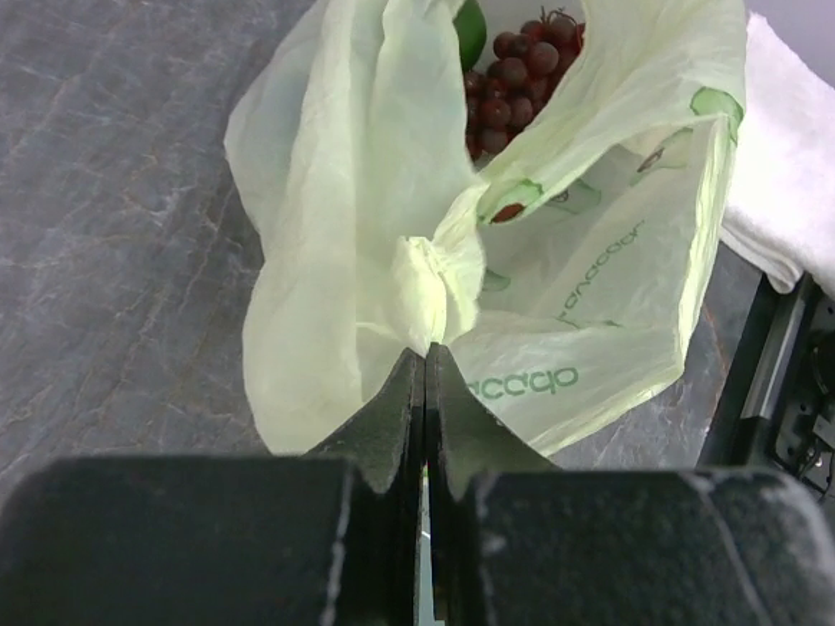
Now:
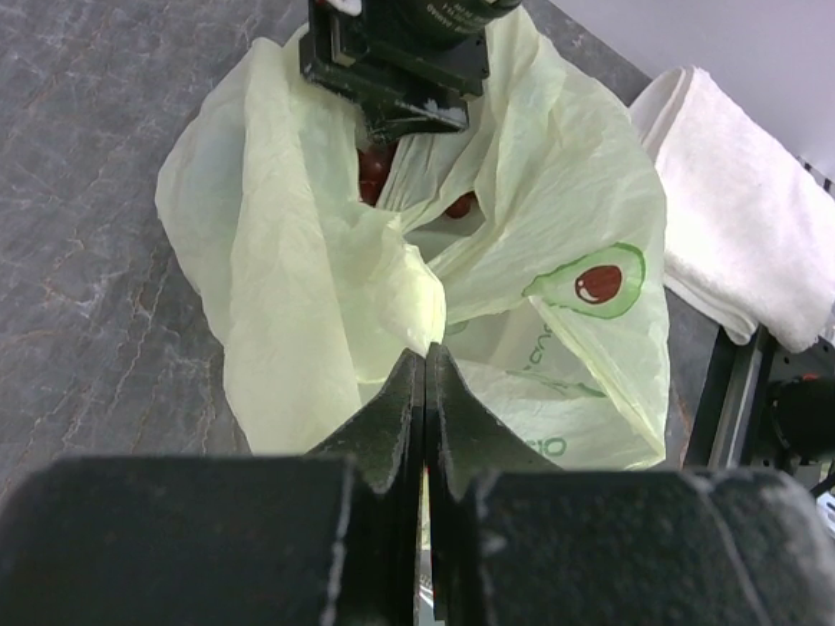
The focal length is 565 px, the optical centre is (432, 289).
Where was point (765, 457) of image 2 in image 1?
[802, 401]
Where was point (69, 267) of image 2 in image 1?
[144, 180]
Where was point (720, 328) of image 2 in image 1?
[763, 275]
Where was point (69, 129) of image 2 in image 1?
[144, 54]
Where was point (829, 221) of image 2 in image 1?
out of view
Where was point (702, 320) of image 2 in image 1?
[744, 267]
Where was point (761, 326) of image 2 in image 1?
[805, 274]
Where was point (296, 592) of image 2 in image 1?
on the gripper
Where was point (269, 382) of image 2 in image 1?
[335, 257]
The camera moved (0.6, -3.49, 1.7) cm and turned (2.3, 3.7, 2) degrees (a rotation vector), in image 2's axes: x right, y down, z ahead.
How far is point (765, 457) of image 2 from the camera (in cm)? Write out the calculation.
In image 1: (802, 401)
Lens distortion: small
With the camera's turn undone = (802, 401) rotated by (-2.3, -3.7, -2) degrees = (759, 408)
Shift in y = 408 - 457 = -49 px
Pixels from centre = 408 - 289 = 119 px
Depth = (focal length · move down - pixels from centre · move ahead) / shift = (565 · (-3.49) - 119 · 1.7) / (-49) = (-1971.85 - 202.3) / (-49) = -2174.15 / (-49) = 44.4 cm
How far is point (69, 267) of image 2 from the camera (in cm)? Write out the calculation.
In image 1: (144, 180)
Lens distortion: small
With the camera's turn undone = (144, 180) rotated by (-2.3, -3.7, -2) degrees = (95, 211)
Shift in y = 211 - 267 = -56 px
Pixels from centre = 211 - 289 = -78 px
Depth = (focal length · move down - pixels from centre · move ahead) / shift = (565 · (-3.49) - (-78) · 1.7) / (-56) = (-1971.85 - (-132.6)) / (-56) = -1839.25 / (-56) = 32.8 cm
